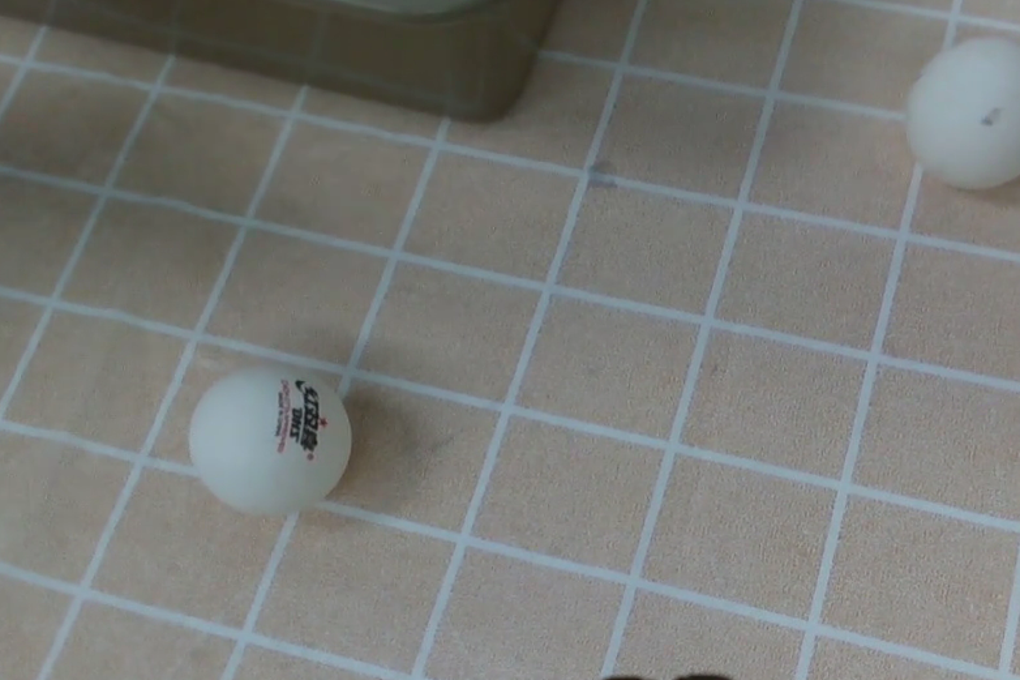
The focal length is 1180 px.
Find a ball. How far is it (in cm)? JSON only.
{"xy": [981, 94], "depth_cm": 31.0}
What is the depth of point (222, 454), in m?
0.294
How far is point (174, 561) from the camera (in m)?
0.321
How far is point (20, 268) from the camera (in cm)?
35.8
